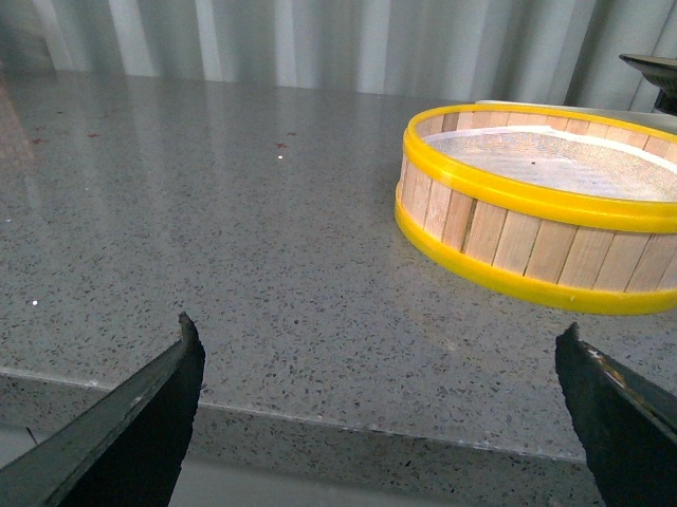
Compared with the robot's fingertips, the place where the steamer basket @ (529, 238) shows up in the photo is higher.
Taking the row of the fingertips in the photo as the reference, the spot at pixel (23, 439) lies below it.
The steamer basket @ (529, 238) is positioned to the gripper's right.
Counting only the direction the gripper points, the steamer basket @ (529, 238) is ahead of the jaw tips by 0.124 meters.
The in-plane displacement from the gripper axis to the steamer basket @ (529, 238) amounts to 0.094 meters to the right and 0.034 meters down.
